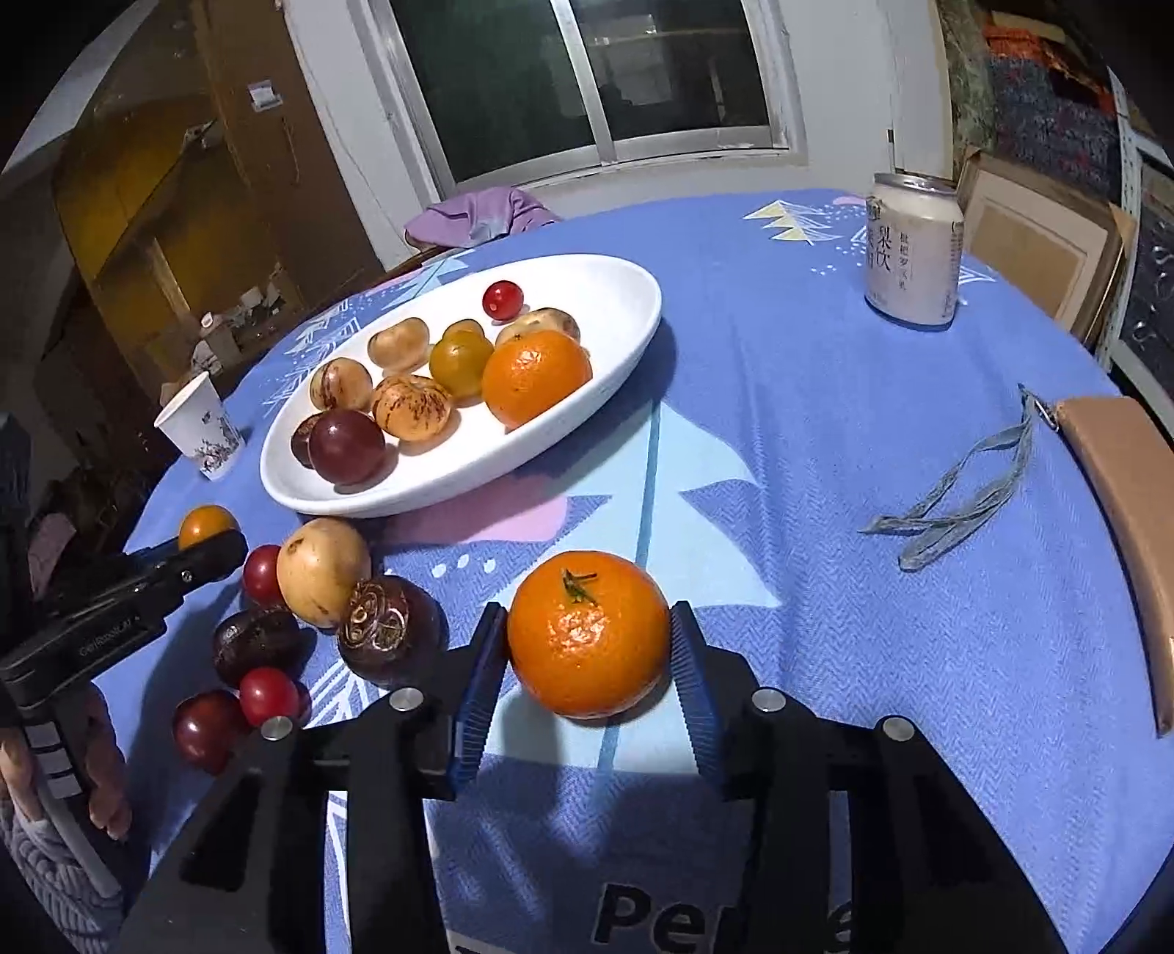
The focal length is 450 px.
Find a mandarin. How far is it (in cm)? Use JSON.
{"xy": [588, 617], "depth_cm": 10.3}
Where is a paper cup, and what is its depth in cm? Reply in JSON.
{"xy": [218, 455], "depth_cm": 30.5}
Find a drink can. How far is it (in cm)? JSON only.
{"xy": [915, 216], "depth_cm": 16.1}
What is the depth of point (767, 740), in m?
0.066
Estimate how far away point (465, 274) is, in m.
0.452
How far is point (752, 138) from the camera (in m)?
0.967
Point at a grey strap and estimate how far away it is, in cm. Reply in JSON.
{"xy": [935, 534], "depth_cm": 12.3}
